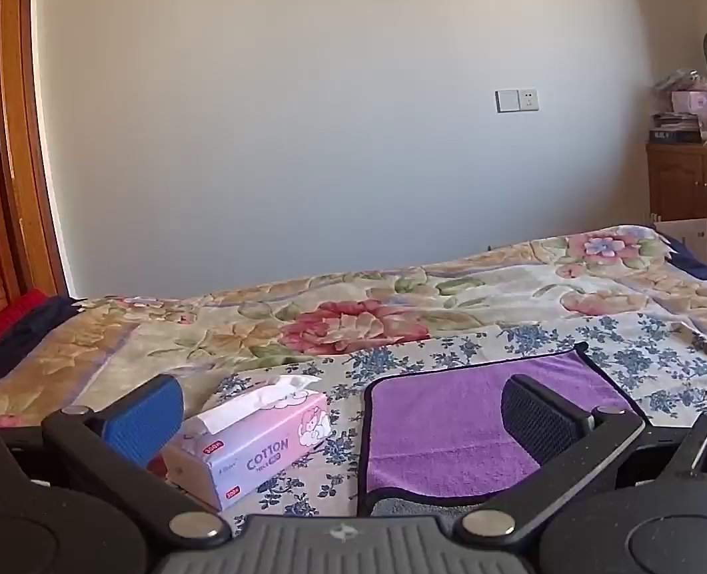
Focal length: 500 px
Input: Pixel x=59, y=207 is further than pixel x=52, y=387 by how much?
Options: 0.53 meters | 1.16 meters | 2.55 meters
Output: 1.16 meters
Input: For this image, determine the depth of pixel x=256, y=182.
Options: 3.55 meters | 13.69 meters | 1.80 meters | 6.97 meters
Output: 1.80 meters
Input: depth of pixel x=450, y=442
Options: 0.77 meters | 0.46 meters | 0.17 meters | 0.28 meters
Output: 0.46 meters
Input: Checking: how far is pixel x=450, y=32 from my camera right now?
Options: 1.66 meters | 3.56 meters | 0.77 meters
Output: 1.66 meters
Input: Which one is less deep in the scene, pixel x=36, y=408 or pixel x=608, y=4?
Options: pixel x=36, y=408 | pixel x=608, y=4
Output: pixel x=36, y=408
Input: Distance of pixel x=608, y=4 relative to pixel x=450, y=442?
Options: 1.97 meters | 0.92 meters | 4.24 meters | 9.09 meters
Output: 1.97 meters
